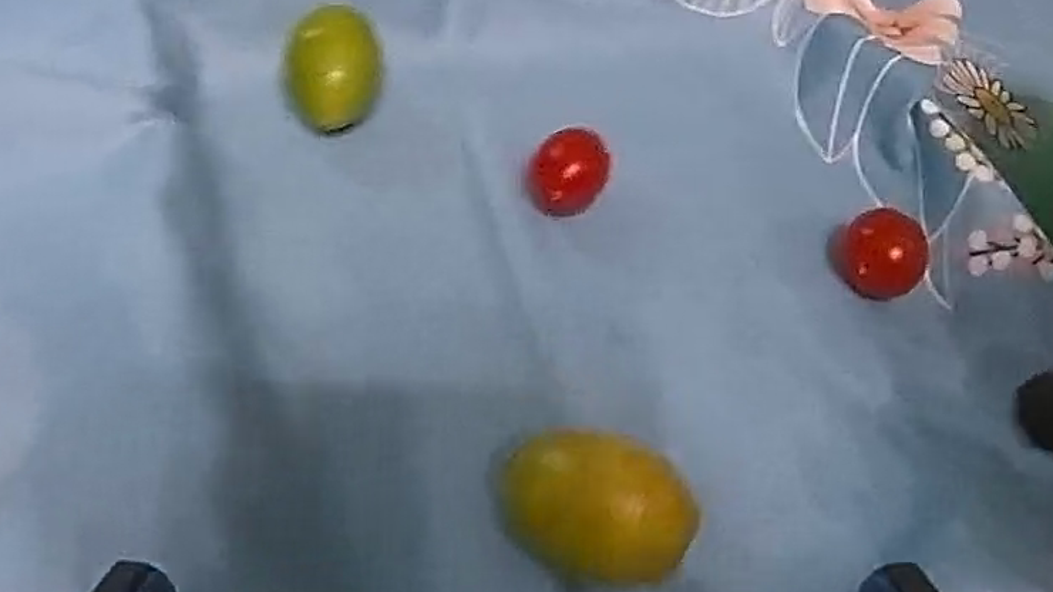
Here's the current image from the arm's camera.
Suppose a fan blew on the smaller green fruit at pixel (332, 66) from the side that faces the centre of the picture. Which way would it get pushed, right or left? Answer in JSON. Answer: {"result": "left"}
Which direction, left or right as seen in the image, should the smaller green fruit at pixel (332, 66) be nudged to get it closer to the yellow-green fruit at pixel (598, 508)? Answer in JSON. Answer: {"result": "right"}
